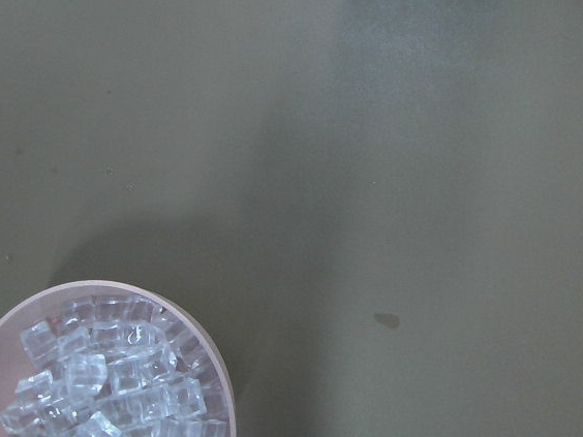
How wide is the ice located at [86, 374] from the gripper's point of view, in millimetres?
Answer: My estimate is 31 mm.
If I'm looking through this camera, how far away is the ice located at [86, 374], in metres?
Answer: Somewhere near 0.354 m.
